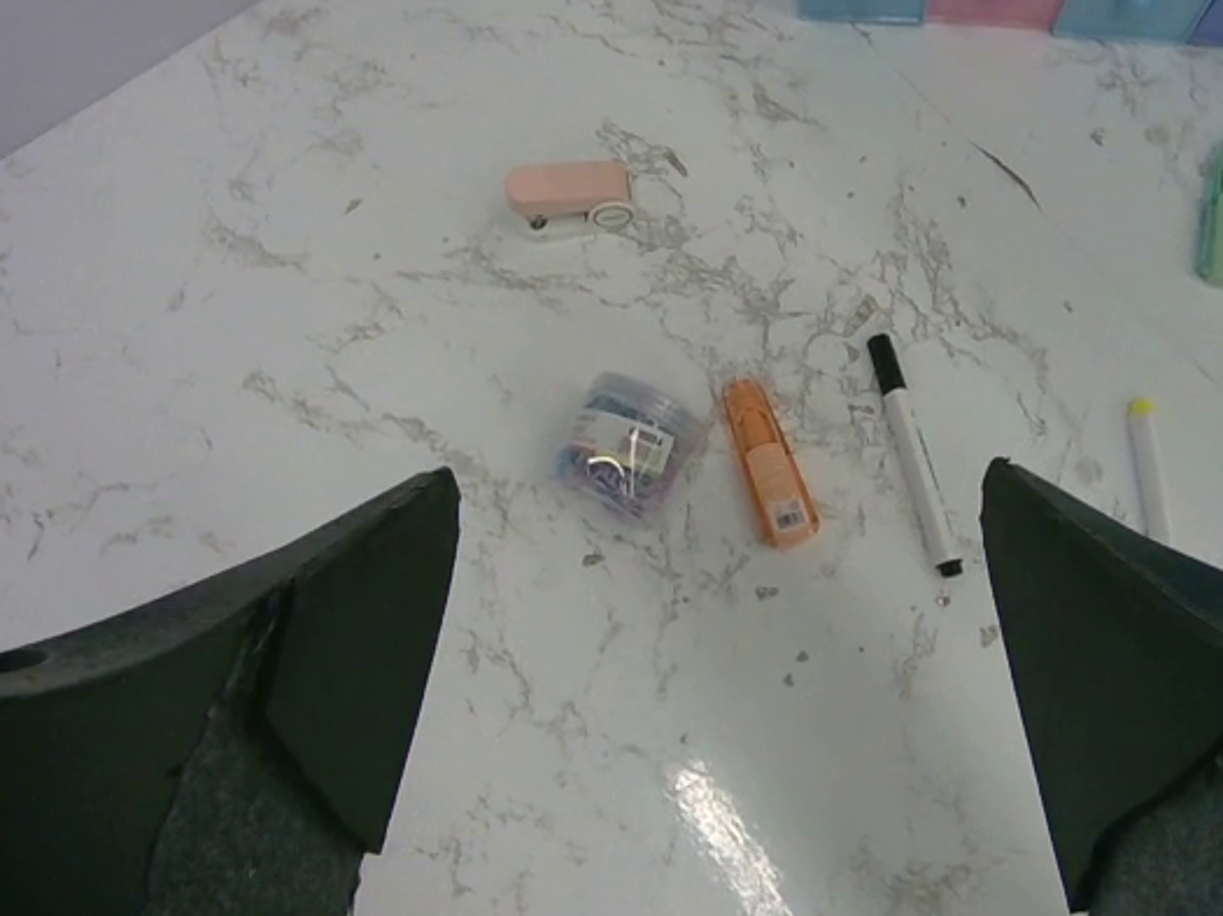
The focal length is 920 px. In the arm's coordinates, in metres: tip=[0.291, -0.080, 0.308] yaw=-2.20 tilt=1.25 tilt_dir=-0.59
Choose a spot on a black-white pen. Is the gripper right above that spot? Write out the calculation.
Black-white pen: pixel (912, 448)
Where the gripper would land: (799, 639)
Gap right in the image: about 0.057 m
Gap up in the image: about 0.087 m
Image right, in the arm's axes = (cos(yaw), sin(yaw)) = (cos(-2.20), sin(-2.20)) = (-0.589, -0.808)
Image up, in the arm's axes = (-sin(yaw), cos(yaw)) = (0.808, -0.589)
Move = gap right * image right + gap up * image up = 0.057 * (-0.589, -0.808) + 0.087 * (0.808, -0.589) = (0.037, -0.097) m
New position = tip + move = (0.291, -0.080) + (0.037, -0.097) = (0.328, -0.177) m
Distance to move = sqrt(0.037^2 + (-0.097)^2) = 0.104 m
Lined up (within 0.02 m)? 0.104 >= 0.02, so no
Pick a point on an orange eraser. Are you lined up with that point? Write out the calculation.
Orange eraser: pixel (767, 464)
Where the gripper would land: (799, 639)
Gap right in the image: about -0.013 m
Gap up in the image: about 0.079 m
Image right, in the arm's axes = (cos(yaw), sin(yaw)) = (cos(-2.20), sin(-2.20)) = (-0.589, -0.808)
Image up, in the arm's axes = (-sin(yaw), cos(yaw)) = (0.808, -0.589)
Move = gap right * image right + gap up * image up = -0.013 * (-0.589, -0.808) + 0.079 * (0.808, -0.589) = (0.071, -0.036) m
New position = tip + move = (0.291, -0.080) + (0.071, -0.036) = (0.362, -0.116) m
Distance to move = sqrt(0.071^2 + (-0.036)^2) = 0.080 m
Lined up (within 0.02 m)? 0.080 >= 0.02, so no
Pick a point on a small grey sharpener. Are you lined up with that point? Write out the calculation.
Small grey sharpener: pixel (632, 446)
Where the gripper would land: (799, 639)
Gap right in the image: about -0.069 m
Gap up in the image: about 0.077 m
Image right, in the arm's axes = (cos(yaw), sin(yaw)) = (cos(-2.20), sin(-2.20)) = (-0.589, -0.808)
Image up, in the arm's axes = (-sin(yaw), cos(yaw)) = (0.808, -0.589)
Move = gap right * image right + gap up * image up = -0.069 * (-0.589, -0.808) + 0.077 * (0.808, -0.589) = (0.103, 0.010) m
New position = tip + move = (0.291, -0.080) + (0.103, 0.010) = (0.394, -0.070) m
Distance to move = sqrt(0.103^2 + 0.010^2) = 0.103 m
Lined up (within 0.02 m)? 0.103 >= 0.02, so no
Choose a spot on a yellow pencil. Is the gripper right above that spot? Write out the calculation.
Yellow pencil: pixel (1149, 464)
Where the gripper would land: (799, 639)
Gap right in the image: about 0.168 m
Gap up in the image: about 0.077 m
Image right, in the arm's axes = (cos(yaw), sin(yaw)) = (cos(-2.20), sin(-2.20)) = (-0.589, -0.808)
Image up, in the arm's axes = (-sin(yaw), cos(yaw)) = (0.808, -0.589)
Move = gap right * image right + gap up * image up = 0.168 * (-0.589, -0.808) + 0.077 * (0.808, -0.589) = (-0.037, -0.181) m
New position = tip + move = (0.291, -0.080) + (-0.037, -0.181) = (0.254, -0.261) m
Distance to move = sqrt((-0.037)^2 + (-0.181)^2) = 0.185 m
Lined up (within 0.02 m)? 0.185 >= 0.02, so no
